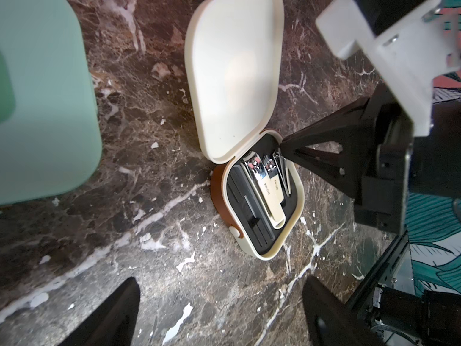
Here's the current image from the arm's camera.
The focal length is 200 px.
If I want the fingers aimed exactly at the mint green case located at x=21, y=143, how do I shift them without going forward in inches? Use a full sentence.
The in-plane displacement between the gripper axis and the mint green case amounts to 3.7 inches to the left and 2.3 inches up.
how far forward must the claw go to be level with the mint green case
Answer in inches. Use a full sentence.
Ignoring sideways offset, the mint green case is ahead of the fingertips along the gripper's pointing direction by 1.1 inches.
